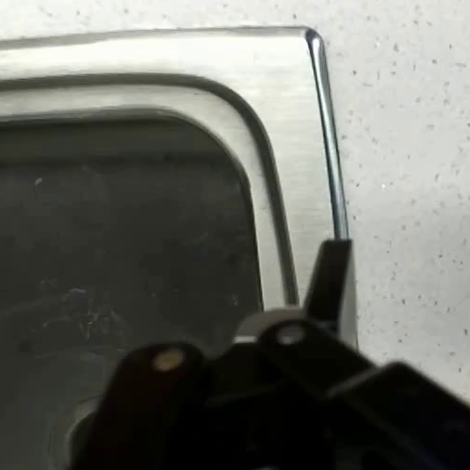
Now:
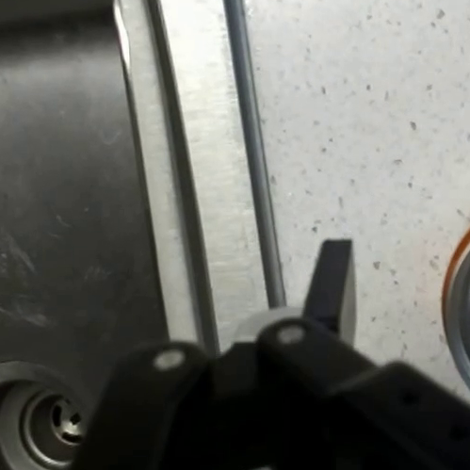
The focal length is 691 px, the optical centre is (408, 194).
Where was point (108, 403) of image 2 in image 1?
on the gripper
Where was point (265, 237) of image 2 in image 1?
hidden
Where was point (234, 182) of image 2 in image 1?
hidden
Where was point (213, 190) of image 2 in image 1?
hidden
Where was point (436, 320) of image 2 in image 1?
hidden
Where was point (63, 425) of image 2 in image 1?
hidden
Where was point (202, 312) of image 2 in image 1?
hidden
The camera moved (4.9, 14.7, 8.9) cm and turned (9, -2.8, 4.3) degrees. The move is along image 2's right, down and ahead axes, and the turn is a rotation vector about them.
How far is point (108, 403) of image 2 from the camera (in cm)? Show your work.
Same point in image 1: it moves with the camera, so can't triangulate
Estimated depth ≈ 10.0 cm
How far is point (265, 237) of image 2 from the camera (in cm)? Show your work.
Same point in image 1: hidden, so can't triangulate
Estimated depth ≈ 26.9 cm
